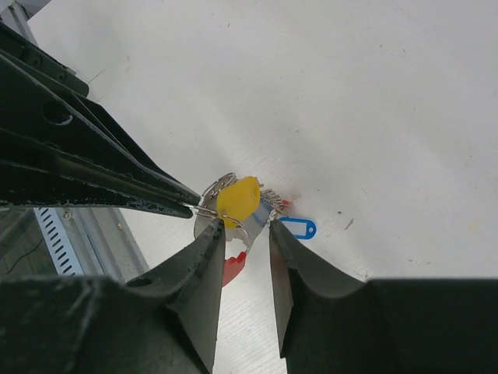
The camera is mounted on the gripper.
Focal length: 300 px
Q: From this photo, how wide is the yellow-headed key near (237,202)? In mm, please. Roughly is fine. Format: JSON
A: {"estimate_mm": 21}
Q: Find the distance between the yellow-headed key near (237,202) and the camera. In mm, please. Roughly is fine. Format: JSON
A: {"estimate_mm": 168}
